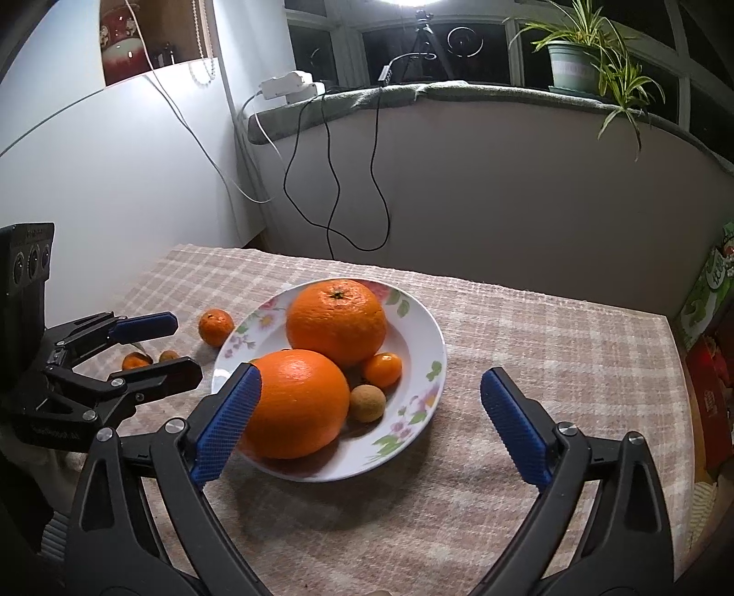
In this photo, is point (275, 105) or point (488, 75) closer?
point (275, 105)

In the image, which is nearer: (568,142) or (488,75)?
(568,142)

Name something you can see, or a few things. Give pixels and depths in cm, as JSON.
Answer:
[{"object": "kumquat", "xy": [383, 369], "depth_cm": 19.1}, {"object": "brown longan", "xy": [367, 404], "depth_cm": 16.9}, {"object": "floral plate", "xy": [431, 330], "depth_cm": 20.2}, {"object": "mandarin", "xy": [216, 327], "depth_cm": 24.6}]

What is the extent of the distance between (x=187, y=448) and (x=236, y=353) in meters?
0.166

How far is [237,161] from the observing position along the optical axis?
62.0cm

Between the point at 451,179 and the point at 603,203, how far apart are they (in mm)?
308

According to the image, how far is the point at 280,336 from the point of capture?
0.241 meters

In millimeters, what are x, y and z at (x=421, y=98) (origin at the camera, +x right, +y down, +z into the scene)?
(92, -331, 405)

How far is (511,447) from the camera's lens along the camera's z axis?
0.076m

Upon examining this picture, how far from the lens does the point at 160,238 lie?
468 mm

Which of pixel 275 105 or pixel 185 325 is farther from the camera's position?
pixel 275 105

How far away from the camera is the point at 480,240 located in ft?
1.782

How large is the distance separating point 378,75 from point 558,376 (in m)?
1.374

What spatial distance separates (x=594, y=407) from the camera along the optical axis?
151 mm

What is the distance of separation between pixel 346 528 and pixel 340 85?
1.391 m

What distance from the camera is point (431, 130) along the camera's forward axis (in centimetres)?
43.9

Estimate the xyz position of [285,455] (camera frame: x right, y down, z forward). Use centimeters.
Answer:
(-4.6, 9.0, 12.9)

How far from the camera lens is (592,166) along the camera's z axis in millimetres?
345
